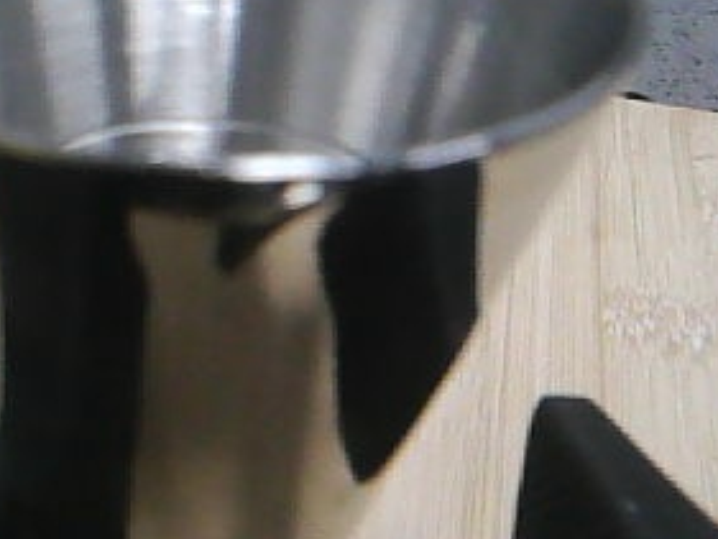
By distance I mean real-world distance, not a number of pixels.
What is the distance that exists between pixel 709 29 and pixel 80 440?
346mm

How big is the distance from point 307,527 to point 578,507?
0.029m

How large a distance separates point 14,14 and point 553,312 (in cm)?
16.2

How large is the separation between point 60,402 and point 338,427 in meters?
0.015

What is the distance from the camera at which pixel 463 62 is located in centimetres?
8.6

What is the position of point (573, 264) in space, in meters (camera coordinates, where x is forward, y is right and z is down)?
(0.247, 0.041, -0.001)

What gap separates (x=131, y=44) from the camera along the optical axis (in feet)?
0.305

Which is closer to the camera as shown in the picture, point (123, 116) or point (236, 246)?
point (236, 246)

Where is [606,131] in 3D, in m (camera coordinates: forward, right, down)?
(0.288, 0.056, -0.032)

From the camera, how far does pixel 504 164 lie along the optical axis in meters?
0.058

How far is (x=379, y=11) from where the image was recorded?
0.294ft

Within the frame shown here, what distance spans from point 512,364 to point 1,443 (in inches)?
5.99

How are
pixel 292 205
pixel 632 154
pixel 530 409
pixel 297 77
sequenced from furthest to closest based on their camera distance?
pixel 632 154 > pixel 530 409 > pixel 297 77 > pixel 292 205

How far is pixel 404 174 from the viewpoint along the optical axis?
0.178 ft

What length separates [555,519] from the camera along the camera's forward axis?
0.105m

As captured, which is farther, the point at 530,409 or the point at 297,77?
the point at 530,409

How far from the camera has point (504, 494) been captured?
198 mm

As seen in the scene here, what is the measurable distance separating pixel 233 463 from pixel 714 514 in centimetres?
14.7

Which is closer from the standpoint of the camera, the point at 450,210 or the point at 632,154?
the point at 450,210

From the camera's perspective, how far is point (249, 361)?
61 mm

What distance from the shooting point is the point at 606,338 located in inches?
9.06

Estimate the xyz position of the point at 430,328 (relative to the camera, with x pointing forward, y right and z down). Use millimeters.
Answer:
(64, 4, 3)

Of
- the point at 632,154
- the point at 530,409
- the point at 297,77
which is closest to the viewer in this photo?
the point at 297,77
